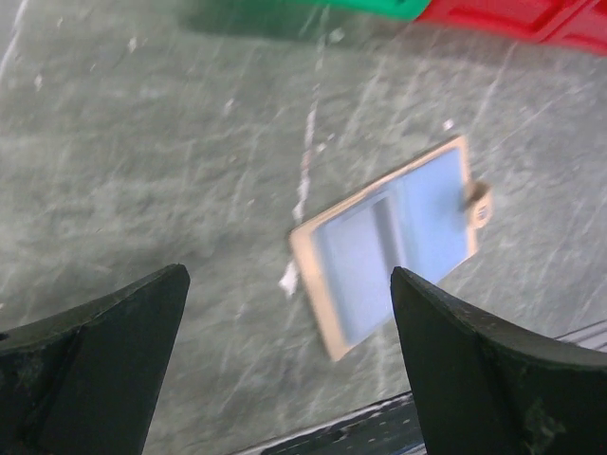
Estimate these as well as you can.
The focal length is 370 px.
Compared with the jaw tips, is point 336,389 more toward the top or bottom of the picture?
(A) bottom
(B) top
A

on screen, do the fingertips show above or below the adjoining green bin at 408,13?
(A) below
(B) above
A

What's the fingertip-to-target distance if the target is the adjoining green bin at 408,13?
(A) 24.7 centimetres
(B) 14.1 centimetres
B

